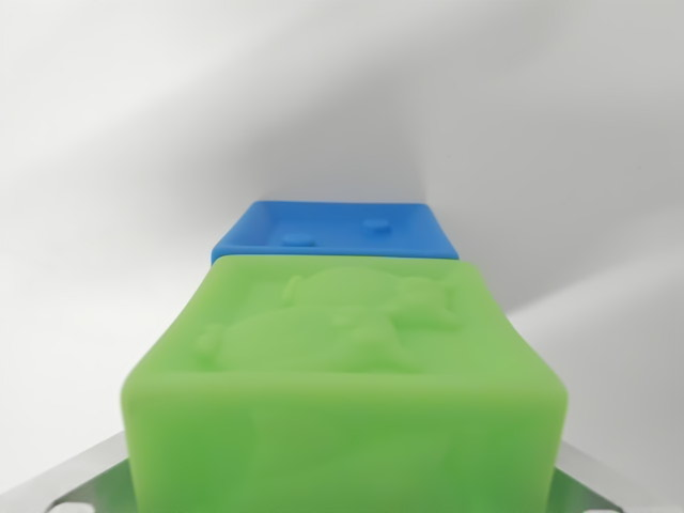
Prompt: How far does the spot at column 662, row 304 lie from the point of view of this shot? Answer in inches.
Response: About 6.9 in

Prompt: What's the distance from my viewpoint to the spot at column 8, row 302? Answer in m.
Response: About 0.179 m

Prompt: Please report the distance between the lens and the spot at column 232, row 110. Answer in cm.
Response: About 15.9 cm

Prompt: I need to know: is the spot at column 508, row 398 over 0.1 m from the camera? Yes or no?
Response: No

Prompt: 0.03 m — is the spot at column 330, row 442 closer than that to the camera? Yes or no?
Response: No

